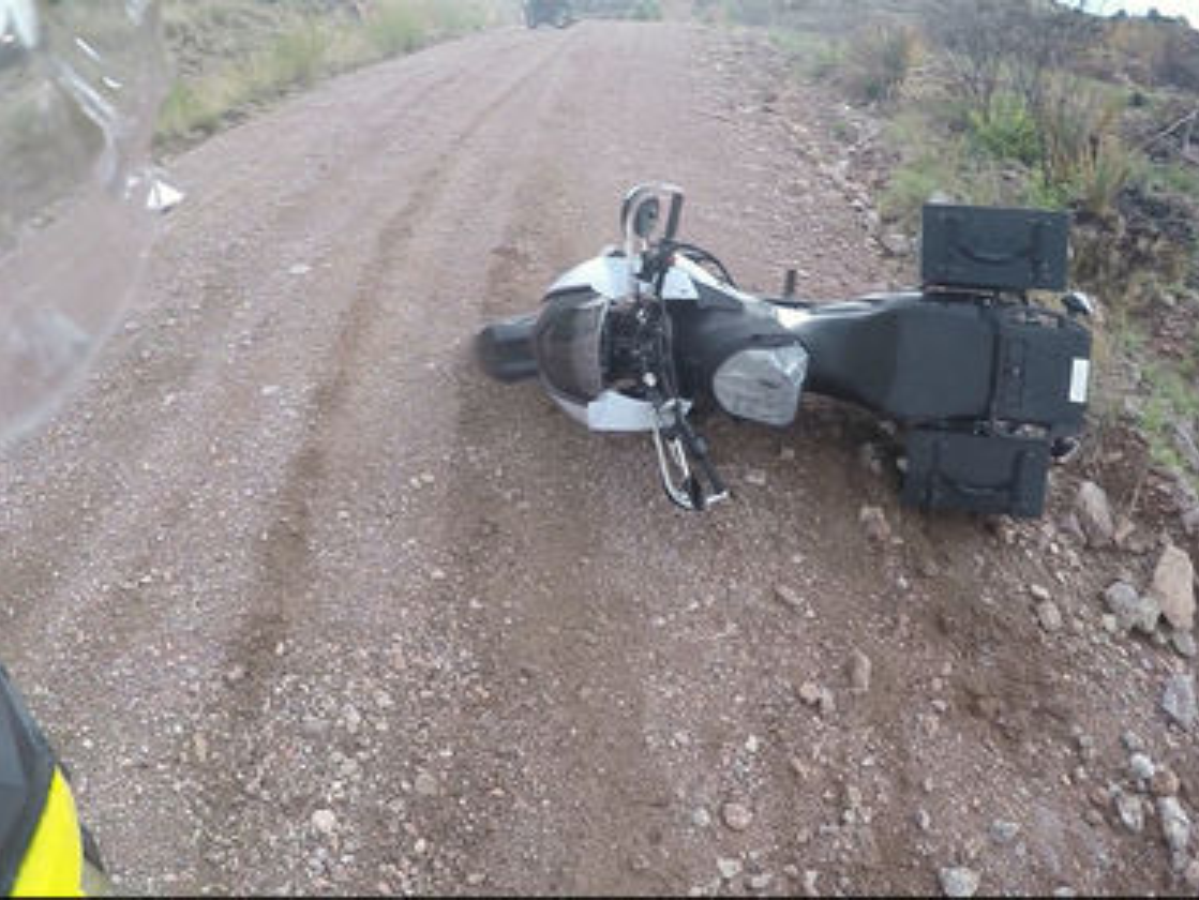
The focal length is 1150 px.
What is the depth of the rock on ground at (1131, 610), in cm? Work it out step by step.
Opposite edges: (1103, 590), (1157, 625)
Physical size ≈ 18.2 cm
Size in the image = √((1157 − 1103)² + (625 − 590)²) = 64 px
Depth = focal length × physical size ÷ size in the image = 1150 × 18.2 ÷ 64 = 327.0 cm
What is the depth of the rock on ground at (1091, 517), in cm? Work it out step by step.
Opposite edges: (1082, 480), (1106, 544)
Physical size ≈ 21.0 cm
Size in the image = √((1106 − 1082)² + (544 − 480)²) = 68 px
Depth = focal length × physical size ÷ size in the image = 1150 × 21.0 ÷ 68 = 355.1 cm
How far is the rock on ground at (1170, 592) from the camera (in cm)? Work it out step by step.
Opposite edges: (1173, 544), (1172, 629)
Physical size ≈ 24.4 cm
Size in the image = √((1173 − 1172)² + (629 − 544)²) = 85 px
Depth = focal length × physical size ÷ size in the image = 1150 × 24.4 ÷ 85 = 330.1 cm
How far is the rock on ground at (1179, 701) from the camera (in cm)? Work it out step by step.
Opposite edges: (1185, 674), (1185, 729)
Physical size ≈ 14.3 cm
Size in the image = 729 − 674 = 55 px
Depth = focal length × physical size ÷ size in the image = 1150 × 14.3 ÷ 55 = 299.0 cm
